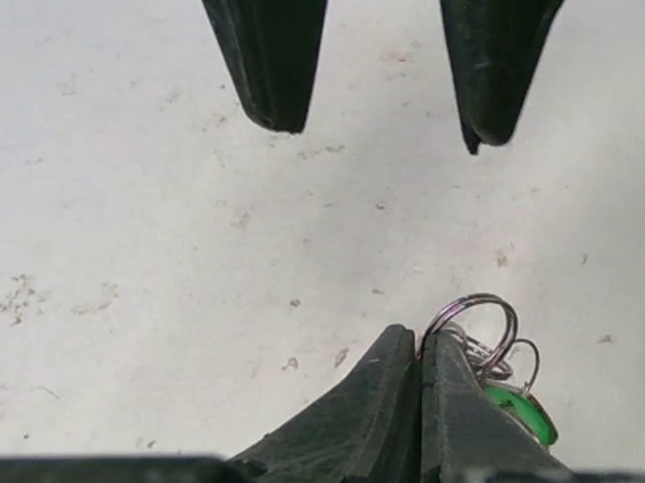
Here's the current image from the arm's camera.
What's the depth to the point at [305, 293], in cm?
Roughly 36.2 cm.
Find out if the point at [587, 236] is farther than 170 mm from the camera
Yes.
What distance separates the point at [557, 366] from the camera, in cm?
The camera is 29.6 cm from the point at [557, 366].
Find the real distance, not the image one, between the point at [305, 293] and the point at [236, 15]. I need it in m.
Close to 0.236 m.
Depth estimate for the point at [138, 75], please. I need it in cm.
Looks like 55.2 cm.
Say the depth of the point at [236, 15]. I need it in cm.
Somewhere near 13.7 cm.
